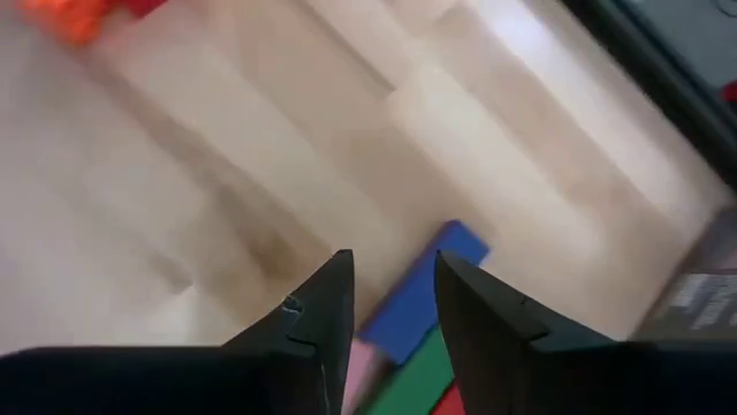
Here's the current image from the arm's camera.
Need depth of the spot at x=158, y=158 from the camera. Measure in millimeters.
183

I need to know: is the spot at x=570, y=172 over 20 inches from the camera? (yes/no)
No

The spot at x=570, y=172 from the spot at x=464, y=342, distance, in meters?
0.181

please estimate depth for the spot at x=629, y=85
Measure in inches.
9.5

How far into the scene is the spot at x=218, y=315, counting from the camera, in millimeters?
180

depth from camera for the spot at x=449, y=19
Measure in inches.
8.8

